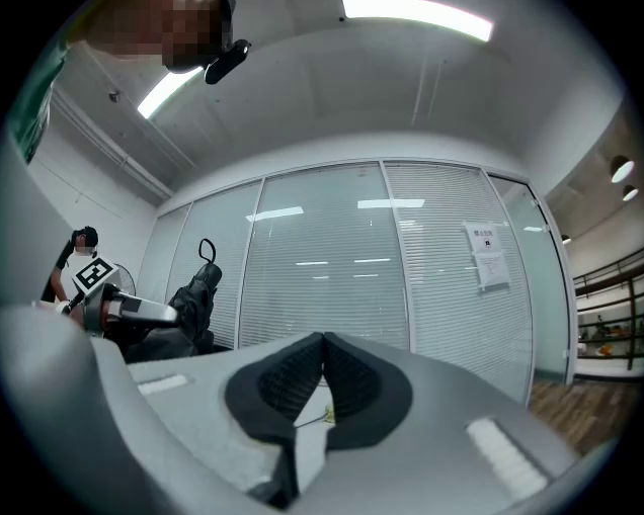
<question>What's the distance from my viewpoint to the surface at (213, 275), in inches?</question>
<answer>The depth is 9.9in.</answer>
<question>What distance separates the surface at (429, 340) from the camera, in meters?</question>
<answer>The depth is 0.702m.</answer>
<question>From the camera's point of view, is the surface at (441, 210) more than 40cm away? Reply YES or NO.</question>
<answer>YES</answer>
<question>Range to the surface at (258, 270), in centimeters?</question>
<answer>Maybe 105.3cm.</answer>
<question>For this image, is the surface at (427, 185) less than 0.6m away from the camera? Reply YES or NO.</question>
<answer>NO</answer>
